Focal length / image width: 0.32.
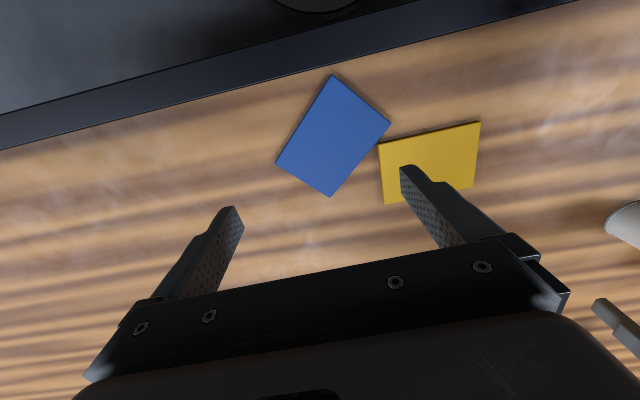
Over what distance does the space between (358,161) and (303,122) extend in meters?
0.075

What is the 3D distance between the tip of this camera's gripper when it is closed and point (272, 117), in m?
0.132

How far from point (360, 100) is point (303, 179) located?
0.104m

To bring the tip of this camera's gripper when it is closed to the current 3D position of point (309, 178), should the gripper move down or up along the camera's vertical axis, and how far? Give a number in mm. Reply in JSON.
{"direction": "up", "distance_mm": 25}

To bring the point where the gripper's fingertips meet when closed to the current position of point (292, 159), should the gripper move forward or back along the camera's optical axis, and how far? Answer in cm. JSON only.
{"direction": "forward", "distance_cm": 10.2}

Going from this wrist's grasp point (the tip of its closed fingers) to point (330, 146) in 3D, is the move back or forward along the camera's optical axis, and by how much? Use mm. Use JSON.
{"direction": "forward", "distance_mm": 96}

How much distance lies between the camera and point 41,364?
46.8 centimetres

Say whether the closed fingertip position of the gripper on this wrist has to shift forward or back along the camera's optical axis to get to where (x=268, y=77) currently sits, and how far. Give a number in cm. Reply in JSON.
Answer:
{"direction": "forward", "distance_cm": 5.5}

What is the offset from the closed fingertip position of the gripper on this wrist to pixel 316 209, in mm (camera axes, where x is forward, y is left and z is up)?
(145, 3, -13)

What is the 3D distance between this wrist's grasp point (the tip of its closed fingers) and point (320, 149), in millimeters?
112

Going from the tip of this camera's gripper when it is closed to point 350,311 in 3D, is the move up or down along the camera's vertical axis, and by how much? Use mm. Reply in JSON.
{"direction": "down", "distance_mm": 27}

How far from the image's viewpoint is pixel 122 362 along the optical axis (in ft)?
0.184

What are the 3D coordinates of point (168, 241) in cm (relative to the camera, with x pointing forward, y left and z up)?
(31.8, 21.3, -5.8)

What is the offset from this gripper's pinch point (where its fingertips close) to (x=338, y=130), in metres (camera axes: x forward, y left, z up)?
(0.088, -0.022, 0.073)

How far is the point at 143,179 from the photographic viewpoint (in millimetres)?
271

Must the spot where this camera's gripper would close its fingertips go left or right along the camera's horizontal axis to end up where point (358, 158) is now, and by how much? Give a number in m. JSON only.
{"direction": "right", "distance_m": 0.046}

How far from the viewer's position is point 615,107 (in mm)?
243

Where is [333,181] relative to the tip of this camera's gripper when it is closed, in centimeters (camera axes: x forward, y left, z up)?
(11.7, -1.8, 2.1)

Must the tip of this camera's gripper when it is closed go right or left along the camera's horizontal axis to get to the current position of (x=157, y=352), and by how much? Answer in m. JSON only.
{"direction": "left", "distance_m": 0.038}
